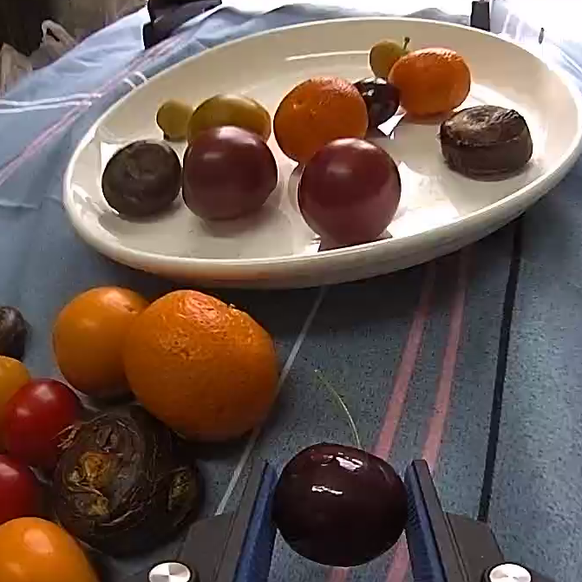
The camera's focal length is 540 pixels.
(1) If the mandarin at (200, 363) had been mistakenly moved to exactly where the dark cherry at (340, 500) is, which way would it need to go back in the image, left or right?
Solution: left
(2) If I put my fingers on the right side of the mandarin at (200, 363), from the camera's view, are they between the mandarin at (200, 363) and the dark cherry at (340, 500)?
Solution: yes
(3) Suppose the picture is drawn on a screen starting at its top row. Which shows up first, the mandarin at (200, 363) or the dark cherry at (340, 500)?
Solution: the mandarin
